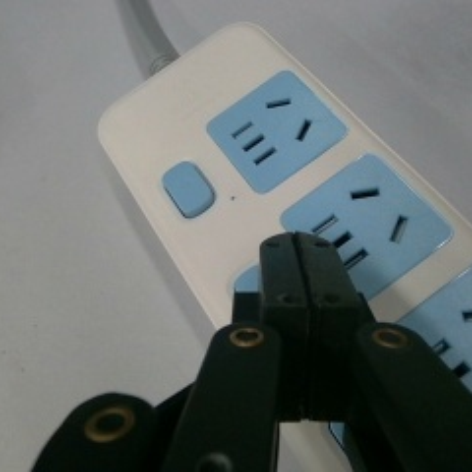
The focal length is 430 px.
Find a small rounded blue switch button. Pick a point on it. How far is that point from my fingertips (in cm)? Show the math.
Where the fingertips would meet: at (283, 260), depth ≈ 11.2 cm
Small rounded blue switch button: at (187, 185), depth ≈ 13.0 cm
Forward = object depth - fingertip depth = 13.0 - 11.2 = 1.8 cm
Right of the fingertips ≈ -2.7 cm
Down from the fingertips ≈ -2.2 cm
Straight-line distance = sqrt(forward^2 + right^2 + down^2) = sqrt(1.8^2 + (-2.7)^2 + (-2.2)^2) = 3.9 cm
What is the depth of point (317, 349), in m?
0.074
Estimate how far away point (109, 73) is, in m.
0.201
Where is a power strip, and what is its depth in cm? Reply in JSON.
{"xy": [248, 160], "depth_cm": 13.1}
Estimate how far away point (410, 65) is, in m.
0.165
